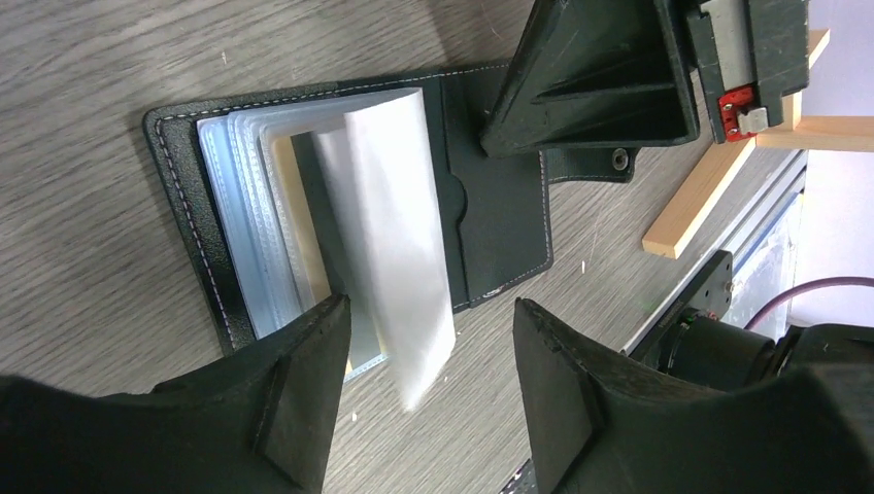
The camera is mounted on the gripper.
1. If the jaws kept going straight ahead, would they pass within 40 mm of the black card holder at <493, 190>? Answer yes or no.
yes
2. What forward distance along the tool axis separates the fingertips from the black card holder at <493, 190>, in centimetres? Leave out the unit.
6.1
